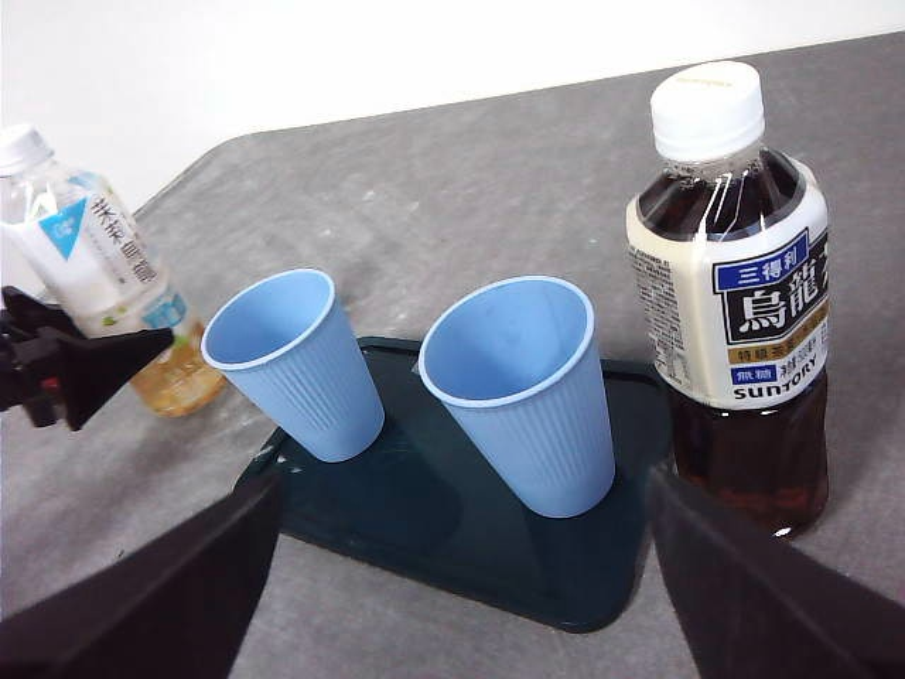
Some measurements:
From the hand's current position, the bottle at column 727, row 227 is to the right.
Relative to where the gripper currently aims, the tray at column 416, row 508 lies twenty-eight millimetres to the left and one hundred fifty-two millimetres down.
The TCP, moving up or down in the tool frame to center on the bottle at column 727, row 227, needs to go thirty-four millimetres up.
The along-axis distance from the fingertips to the tray at column 416, row 508 works out to two hundred one millimetres.
The approach-axis offset between the TCP and the bottle at column 727, row 227 is eighty-four millimetres.
